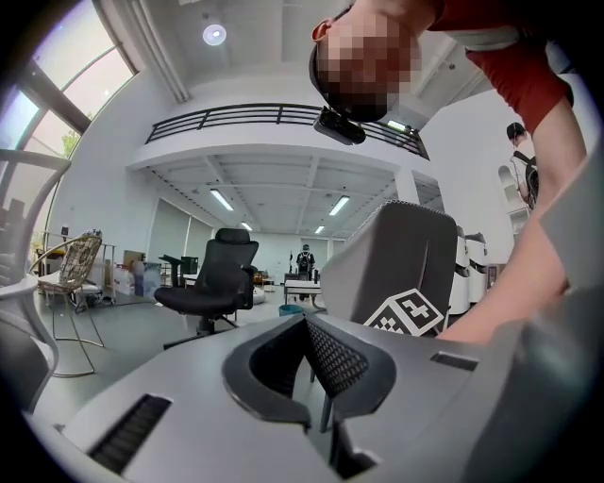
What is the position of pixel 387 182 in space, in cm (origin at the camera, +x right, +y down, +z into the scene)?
(195.4, -138.6, 287.0)

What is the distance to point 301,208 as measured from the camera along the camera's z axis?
450.7cm

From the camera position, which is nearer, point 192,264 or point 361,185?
point 361,185

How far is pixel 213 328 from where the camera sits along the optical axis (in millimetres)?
792

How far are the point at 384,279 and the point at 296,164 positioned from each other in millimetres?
2800

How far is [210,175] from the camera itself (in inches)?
108.21

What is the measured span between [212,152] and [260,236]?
423.3 centimetres

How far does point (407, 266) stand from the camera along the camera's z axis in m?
0.270

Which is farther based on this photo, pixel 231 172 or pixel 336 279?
pixel 231 172

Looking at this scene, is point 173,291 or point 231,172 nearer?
point 173,291

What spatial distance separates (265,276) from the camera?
5537mm

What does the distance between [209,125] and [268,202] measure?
99.78 inches

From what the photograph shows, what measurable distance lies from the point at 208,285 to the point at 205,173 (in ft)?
9.310

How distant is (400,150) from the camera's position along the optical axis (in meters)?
2.016

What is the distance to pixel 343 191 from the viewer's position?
3.309 m

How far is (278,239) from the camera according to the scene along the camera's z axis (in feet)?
19.358

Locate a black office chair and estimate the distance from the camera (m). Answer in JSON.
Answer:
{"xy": [213, 279], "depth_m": 1.063}

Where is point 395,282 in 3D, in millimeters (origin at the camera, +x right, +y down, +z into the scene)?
(202, 87, 271)
